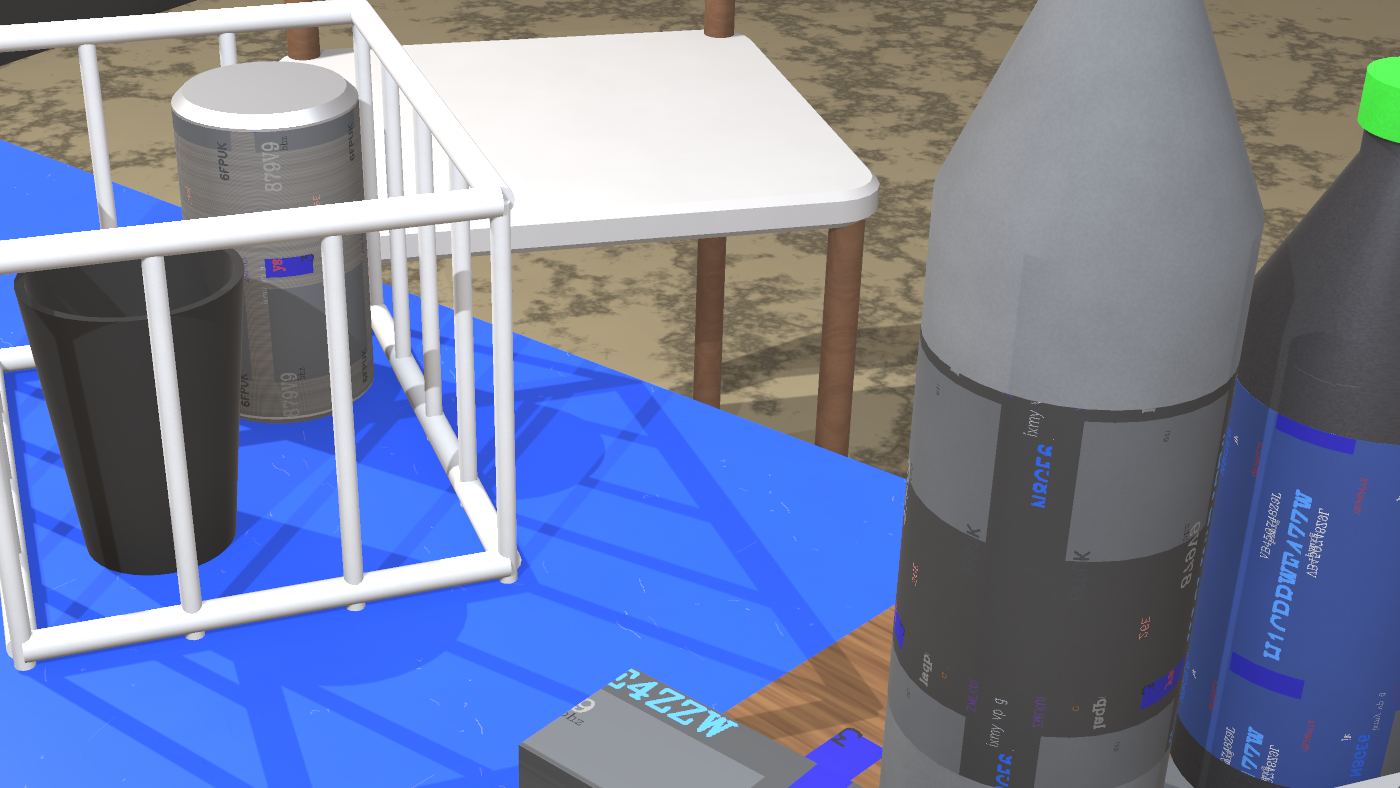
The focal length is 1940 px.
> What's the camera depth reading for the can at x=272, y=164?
67.5 cm
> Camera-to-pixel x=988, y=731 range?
48.2 cm
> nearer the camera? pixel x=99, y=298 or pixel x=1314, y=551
Pixel x=1314, y=551
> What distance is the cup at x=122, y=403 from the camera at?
59.6 cm
